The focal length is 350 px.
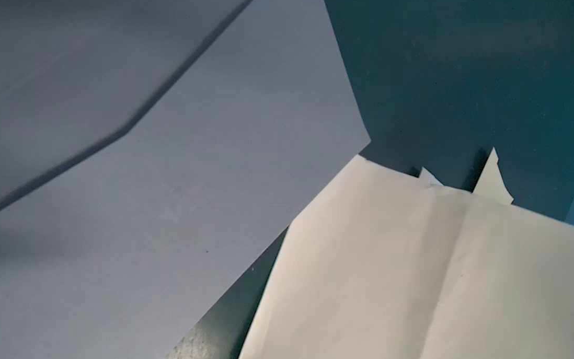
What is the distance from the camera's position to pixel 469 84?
0.944 ft

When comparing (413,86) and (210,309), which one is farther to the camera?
(413,86)

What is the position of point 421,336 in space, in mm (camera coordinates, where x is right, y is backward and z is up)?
(71, -174, -78)

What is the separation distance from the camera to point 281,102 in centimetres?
17.7

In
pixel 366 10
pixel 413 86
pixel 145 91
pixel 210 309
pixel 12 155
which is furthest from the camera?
pixel 413 86

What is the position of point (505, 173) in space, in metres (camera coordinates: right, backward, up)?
(0.233, -0.372, 0.004)

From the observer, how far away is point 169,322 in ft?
0.518

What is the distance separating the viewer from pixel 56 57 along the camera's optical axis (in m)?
0.120

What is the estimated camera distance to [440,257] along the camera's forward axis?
185mm

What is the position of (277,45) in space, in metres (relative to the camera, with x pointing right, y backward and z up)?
(-0.004, -0.171, 0.055)

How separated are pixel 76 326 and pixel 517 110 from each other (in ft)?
1.317

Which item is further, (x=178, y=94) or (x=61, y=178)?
(x=178, y=94)

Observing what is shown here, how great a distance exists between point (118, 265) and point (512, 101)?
36.3 centimetres

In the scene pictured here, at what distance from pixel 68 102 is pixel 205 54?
2.07 inches

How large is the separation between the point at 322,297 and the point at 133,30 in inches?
5.74

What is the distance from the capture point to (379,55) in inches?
8.47

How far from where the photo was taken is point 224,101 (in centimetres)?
15.8

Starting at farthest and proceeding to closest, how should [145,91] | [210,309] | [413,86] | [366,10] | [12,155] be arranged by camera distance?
[413,86], [366,10], [210,309], [145,91], [12,155]

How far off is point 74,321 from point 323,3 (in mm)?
172

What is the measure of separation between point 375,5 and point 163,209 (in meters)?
0.152

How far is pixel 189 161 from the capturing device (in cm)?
15.3

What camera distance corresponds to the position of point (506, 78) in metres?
0.325

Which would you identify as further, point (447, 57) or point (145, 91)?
point (447, 57)
